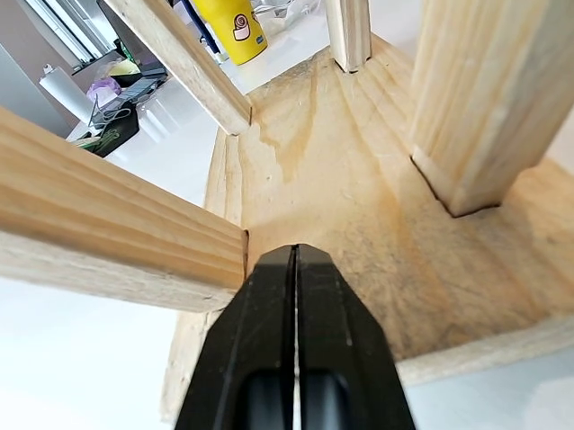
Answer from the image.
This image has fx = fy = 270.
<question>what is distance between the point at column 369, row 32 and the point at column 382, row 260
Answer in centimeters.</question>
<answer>roughly 18.1 cm</answer>
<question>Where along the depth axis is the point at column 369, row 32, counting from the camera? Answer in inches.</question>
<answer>roughly 8.0 in</answer>
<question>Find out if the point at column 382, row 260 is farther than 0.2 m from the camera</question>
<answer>no</answer>
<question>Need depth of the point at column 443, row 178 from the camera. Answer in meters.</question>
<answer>roughly 0.100 m</answer>
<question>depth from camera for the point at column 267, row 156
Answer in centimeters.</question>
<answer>roughly 18.7 cm</answer>
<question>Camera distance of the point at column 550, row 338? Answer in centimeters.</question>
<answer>roughly 7.9 cm</answer>
